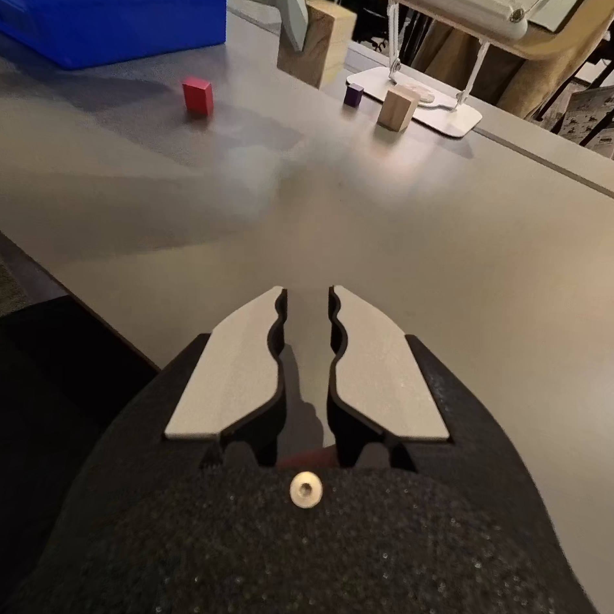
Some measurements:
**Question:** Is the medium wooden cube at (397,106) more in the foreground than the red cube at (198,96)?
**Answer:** No

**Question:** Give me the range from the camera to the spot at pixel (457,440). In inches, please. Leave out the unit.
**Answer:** 2.4

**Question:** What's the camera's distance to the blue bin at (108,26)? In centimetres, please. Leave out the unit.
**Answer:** 31.4

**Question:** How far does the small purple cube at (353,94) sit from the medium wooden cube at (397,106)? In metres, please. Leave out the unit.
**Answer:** 0.075

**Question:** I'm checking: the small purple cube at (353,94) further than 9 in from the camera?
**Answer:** Yes

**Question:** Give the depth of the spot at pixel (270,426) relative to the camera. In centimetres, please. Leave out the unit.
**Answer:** 7.2

